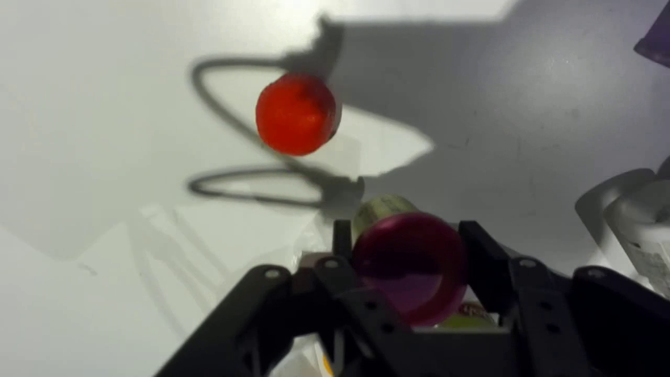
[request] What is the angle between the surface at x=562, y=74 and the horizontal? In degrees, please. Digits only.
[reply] 0
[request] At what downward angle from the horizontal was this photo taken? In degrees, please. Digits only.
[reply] 68
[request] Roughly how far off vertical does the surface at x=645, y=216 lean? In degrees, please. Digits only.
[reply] 6
